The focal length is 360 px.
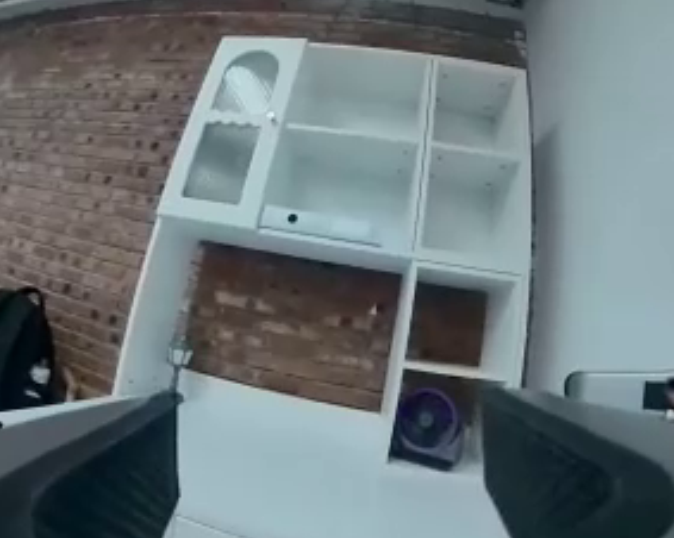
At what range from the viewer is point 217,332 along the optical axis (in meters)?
1.225

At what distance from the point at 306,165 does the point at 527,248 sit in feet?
2.455

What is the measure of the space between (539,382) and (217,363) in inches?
42.14

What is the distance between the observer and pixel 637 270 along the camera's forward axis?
700mm

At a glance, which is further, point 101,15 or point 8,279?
point 101,15

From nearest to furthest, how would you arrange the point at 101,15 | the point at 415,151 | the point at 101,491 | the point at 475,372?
1. the point at 101,491
2. the point at 475,372
3. the point at 415,151
4. the point at 101,15

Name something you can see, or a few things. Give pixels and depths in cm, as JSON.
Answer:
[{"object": "fan", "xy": [429, 424], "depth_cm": 85.7}]

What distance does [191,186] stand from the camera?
96.5cm

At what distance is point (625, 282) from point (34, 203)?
2.241m

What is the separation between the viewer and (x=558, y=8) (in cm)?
104.9

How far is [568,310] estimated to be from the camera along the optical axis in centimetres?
98.3

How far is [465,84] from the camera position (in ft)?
3.433

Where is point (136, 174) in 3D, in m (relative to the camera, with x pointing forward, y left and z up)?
(1.361, 0.840, 0.374)

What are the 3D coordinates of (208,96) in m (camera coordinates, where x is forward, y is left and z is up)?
(1.012, 0.408, 0.533)

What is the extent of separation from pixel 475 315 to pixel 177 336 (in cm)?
101.7

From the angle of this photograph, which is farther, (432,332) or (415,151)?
(432,332)

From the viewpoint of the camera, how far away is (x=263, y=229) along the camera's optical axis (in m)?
0.931

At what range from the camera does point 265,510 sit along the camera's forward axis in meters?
0.769
